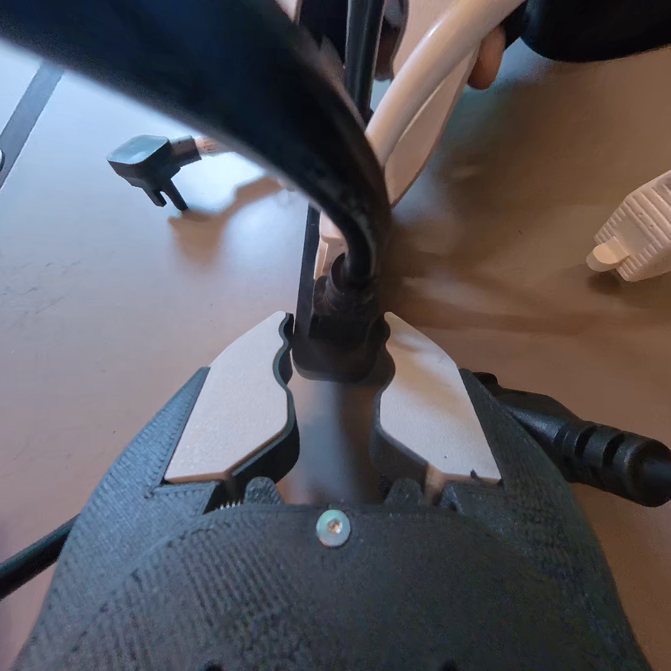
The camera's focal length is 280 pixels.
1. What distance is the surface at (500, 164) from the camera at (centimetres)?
Roughly 16.9cm
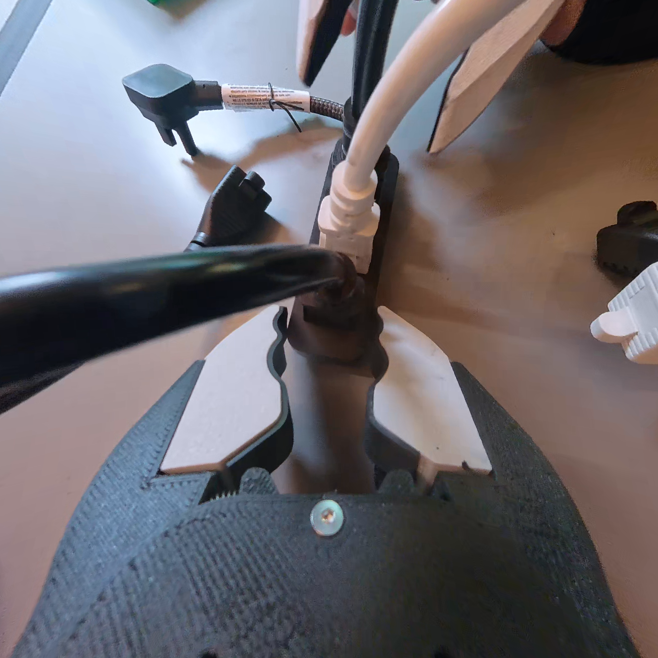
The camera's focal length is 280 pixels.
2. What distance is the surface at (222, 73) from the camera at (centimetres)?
Roughly 22.2cm
